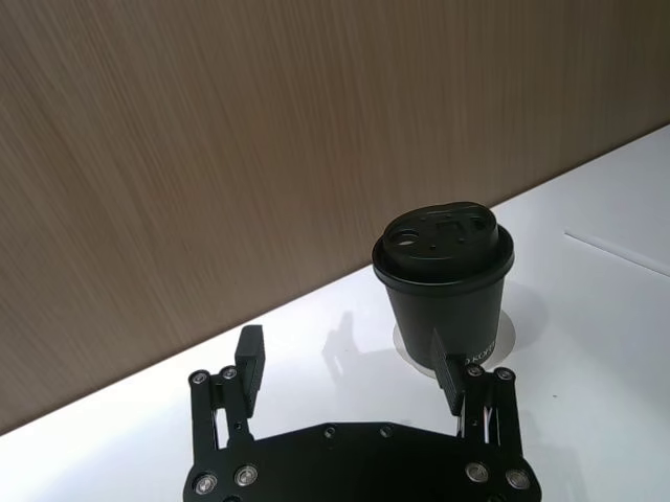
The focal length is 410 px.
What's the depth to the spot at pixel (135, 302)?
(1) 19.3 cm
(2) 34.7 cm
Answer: 2
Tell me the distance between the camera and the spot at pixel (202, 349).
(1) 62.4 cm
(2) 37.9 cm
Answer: 2
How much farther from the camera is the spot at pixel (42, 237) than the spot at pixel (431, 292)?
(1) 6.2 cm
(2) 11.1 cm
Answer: 1
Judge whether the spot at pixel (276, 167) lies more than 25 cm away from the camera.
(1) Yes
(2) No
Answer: 1
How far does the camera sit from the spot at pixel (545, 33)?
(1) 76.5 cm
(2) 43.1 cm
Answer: 2
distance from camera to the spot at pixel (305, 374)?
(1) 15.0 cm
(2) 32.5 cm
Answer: 2
